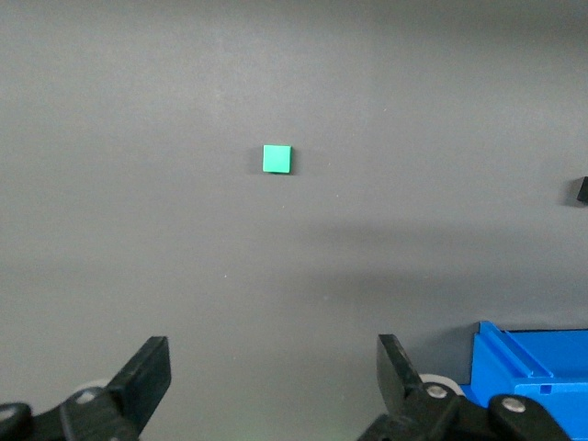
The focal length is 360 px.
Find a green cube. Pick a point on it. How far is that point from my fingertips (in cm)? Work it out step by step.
Where the fingertips would meet: at (274, 359), depth ≈ 16.4 cm
Green cube: at (277, 155), depth ≈ 48.0 cm
Forward = object depth − fingertip depth = 48.0 − 16.4 = 31.6 cm
Right of the fingertips ≈ -1.6 cm
Down from the fingertips ≈ -15.5 cm
Total distance = √(forward² + right² + down²) = √(31.6² + (-1.6)² + (-15.5)²) = 35.2 cm
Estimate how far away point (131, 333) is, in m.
0.581
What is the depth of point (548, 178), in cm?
50.6
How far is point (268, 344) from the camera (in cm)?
57.9
